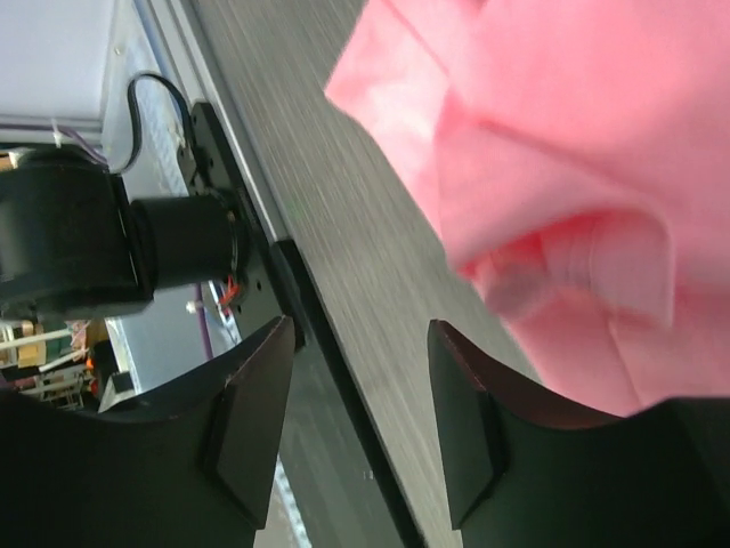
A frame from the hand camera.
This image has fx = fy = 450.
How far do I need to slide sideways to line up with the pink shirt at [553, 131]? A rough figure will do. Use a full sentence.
The side-to-side move that centers the gripper on the pink shirt is 58 millimetres right.

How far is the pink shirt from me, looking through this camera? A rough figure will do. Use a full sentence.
The z-distance from the camera to the pink shirt is 130 millimetres.

